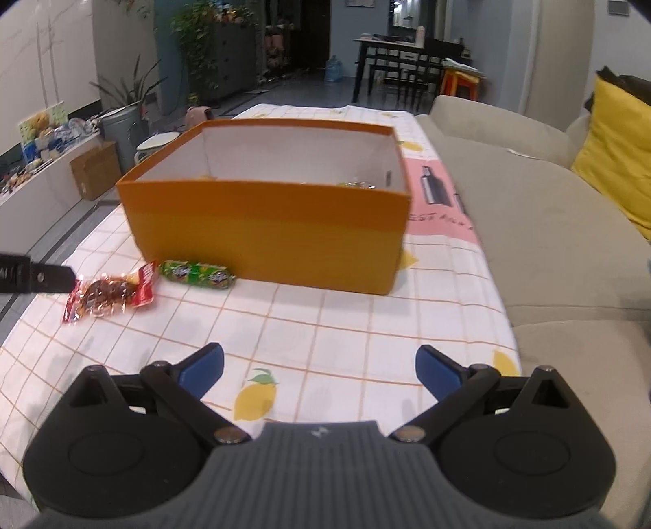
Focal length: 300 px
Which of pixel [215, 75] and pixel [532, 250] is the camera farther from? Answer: pixel [215, 75]
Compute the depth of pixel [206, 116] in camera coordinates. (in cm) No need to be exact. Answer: 178
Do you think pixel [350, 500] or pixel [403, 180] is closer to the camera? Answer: pixel [350, 500]
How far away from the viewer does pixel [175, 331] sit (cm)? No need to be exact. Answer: 27
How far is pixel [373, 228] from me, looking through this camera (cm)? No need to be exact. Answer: 25
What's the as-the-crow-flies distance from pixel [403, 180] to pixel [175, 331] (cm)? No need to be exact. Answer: 26
